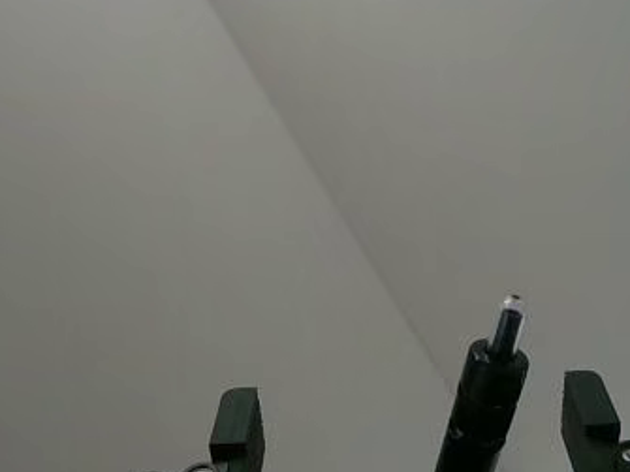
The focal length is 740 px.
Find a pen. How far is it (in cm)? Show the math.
Position in the image: (478, 437)
Edge pixels: (449, 419), (507, 436)
Size in the image = √((507 − 449)² + (436 − 419)²) = 60 px
Real size ≈ 1.2 cm
Distance = focal length × real size / size in the image = 740 × 1.2 / 60 = 14.8 cm
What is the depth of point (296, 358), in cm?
73.1
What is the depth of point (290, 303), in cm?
73.9
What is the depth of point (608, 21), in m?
0.418
